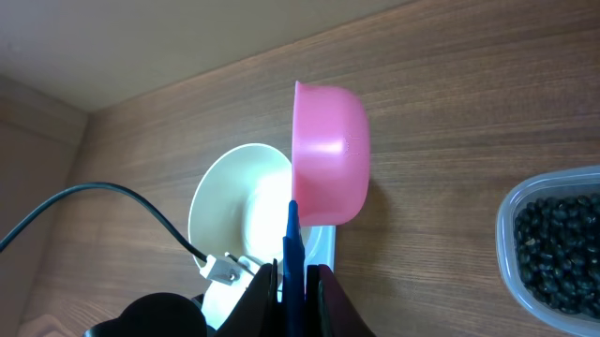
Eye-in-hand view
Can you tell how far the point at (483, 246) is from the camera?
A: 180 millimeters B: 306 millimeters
B
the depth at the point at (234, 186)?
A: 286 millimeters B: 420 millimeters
B
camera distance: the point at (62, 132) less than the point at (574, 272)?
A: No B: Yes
A
